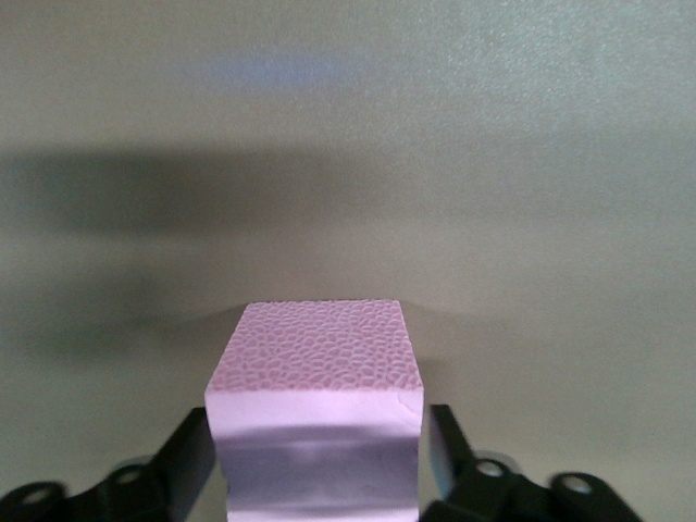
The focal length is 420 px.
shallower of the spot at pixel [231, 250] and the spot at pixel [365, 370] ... The spot at pixel [365, 370]
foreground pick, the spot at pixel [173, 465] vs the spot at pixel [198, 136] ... The spot at pixel [173, 465]
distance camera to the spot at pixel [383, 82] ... 14.1 cm
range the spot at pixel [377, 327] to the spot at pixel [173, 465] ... 7.4 cm
